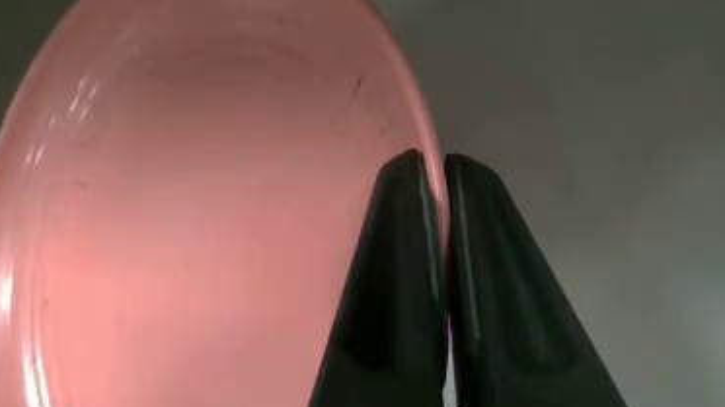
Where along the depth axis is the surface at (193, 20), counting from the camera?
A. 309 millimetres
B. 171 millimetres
B. 171 millimetres
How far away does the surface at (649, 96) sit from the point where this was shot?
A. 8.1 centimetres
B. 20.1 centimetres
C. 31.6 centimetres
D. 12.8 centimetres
C. 31.6 centimetres
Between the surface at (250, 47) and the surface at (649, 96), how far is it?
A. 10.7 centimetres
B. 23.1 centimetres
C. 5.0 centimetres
B. 23.1 centimetres
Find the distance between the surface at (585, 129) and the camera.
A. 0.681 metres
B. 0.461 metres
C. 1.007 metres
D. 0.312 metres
D. 0.312 metres
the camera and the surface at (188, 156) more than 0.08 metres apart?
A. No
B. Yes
B. Yes
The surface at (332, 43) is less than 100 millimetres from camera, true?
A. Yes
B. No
B. No
